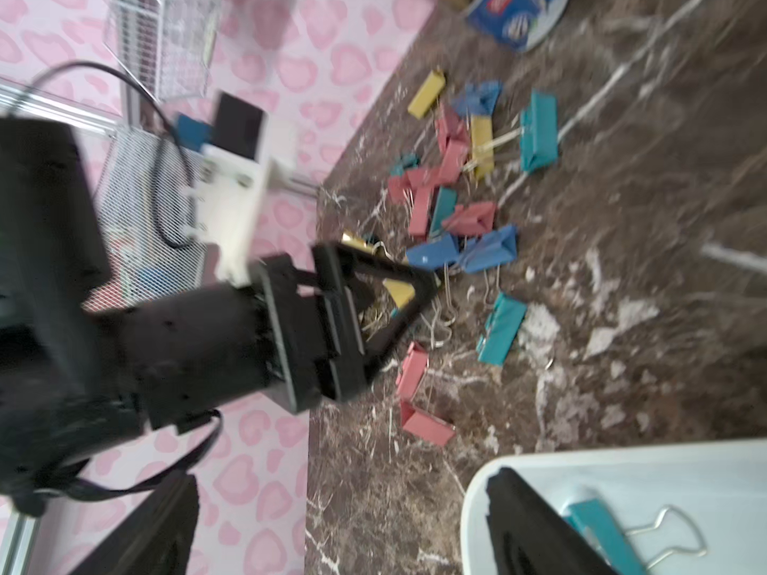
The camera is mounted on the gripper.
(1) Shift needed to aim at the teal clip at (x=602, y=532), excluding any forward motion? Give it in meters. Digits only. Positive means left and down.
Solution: [-0.142, 0.108]
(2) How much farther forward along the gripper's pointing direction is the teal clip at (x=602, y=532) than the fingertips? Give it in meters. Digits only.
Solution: 0.056
